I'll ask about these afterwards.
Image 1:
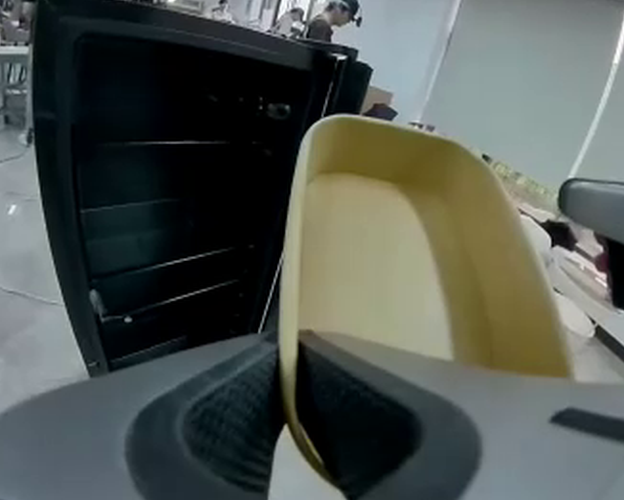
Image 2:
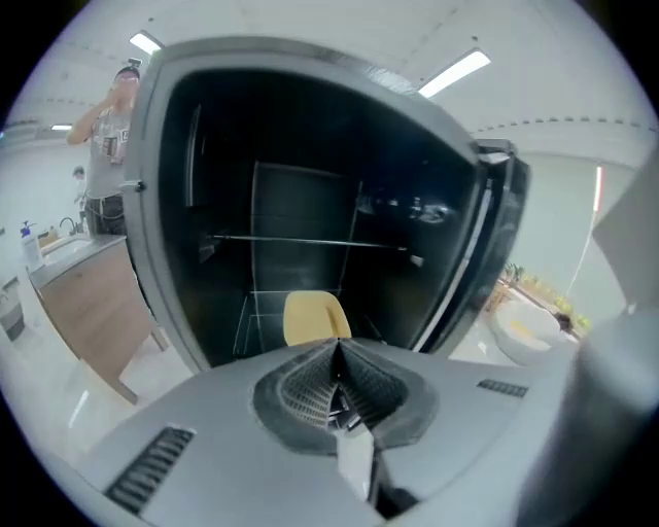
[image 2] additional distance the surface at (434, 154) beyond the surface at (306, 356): 6.4cm
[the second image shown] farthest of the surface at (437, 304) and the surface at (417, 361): The surface at (437, 304)
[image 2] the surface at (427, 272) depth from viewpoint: 22.2cm
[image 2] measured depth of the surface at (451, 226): 18.3cm
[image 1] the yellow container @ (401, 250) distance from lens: 16.8cm
